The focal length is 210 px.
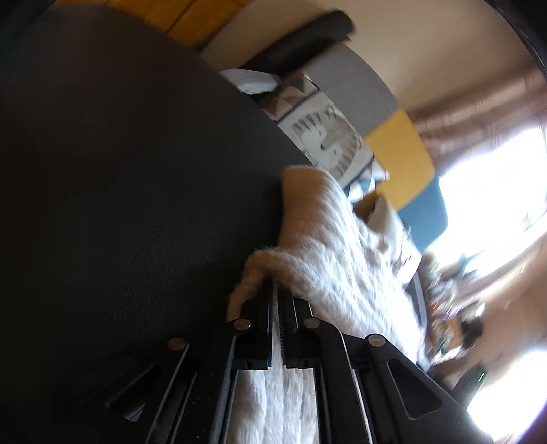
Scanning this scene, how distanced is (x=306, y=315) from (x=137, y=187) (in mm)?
117

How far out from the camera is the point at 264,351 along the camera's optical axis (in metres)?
0.07

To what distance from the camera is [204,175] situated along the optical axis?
0.15 m

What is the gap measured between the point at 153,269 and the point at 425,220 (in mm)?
1157

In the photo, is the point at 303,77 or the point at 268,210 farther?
the point at 303,77

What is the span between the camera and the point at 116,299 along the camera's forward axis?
0.07 meters

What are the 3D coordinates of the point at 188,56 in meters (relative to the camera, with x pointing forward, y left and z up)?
(0.228, 0.129, 0.267)

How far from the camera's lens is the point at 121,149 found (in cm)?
10.6

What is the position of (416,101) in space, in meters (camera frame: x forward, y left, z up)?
(0.736, -0.764, 0.650)

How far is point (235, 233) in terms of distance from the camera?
0.15 m

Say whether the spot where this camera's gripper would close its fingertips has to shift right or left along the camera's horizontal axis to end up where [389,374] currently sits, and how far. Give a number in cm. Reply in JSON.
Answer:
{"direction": "right", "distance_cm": 3.9}

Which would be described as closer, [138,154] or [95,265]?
[95,265]

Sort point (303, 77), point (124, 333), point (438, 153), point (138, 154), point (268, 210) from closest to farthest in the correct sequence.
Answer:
1. point (124, 333)
2. point (138, 154)
3. point (268, 210)
4. point (303, 77)
5. point (438, 153)

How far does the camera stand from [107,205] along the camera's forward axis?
0.286 feet

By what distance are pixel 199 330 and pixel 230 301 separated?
0.03 m

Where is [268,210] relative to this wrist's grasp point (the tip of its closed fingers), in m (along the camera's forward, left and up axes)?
(0.061, 0.001, 0.049)

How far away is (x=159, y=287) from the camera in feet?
0.30

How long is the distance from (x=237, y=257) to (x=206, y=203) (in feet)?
0.14

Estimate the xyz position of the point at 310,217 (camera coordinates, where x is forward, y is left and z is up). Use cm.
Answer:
(16.9, -3.3, 0.7)

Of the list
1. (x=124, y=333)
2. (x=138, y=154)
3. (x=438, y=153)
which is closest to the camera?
(x=124, y=333)

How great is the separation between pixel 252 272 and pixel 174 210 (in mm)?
61

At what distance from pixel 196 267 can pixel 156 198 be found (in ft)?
0.16

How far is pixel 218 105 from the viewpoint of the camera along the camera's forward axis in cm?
21.6

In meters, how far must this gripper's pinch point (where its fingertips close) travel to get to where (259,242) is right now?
0.04

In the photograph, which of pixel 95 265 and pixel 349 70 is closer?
pixel 95 265

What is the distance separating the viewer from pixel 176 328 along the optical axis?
0.288 ft

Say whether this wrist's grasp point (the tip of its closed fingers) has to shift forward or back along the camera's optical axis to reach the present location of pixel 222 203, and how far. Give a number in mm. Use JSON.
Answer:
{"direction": "forward", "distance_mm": 22}
